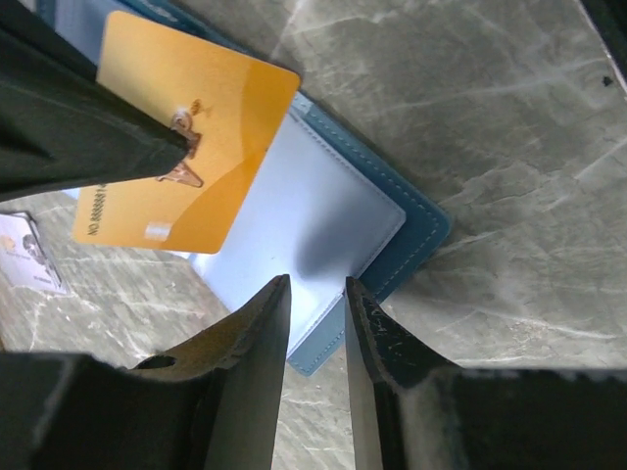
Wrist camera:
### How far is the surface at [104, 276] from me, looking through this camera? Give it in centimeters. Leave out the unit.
26.7

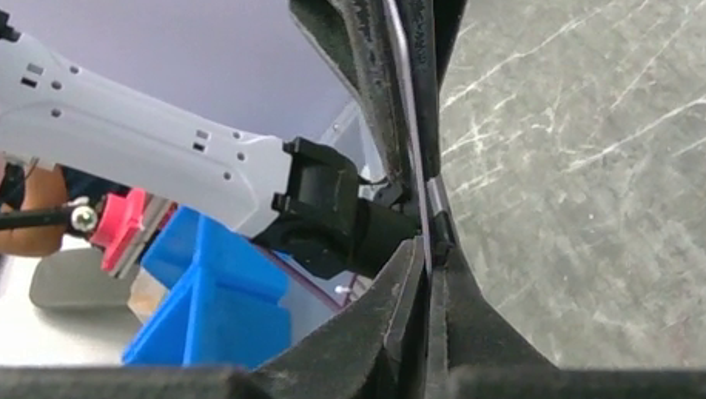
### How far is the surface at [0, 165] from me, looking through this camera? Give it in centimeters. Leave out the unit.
106.0

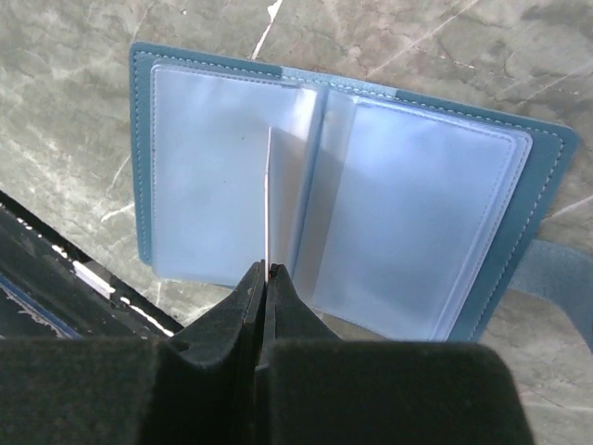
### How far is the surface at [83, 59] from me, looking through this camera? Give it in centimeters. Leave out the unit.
18.0

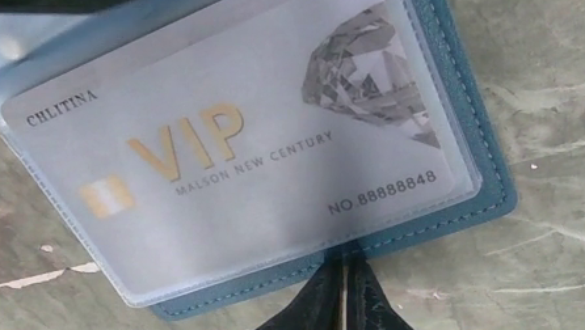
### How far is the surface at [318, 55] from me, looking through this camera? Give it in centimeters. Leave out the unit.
11.3

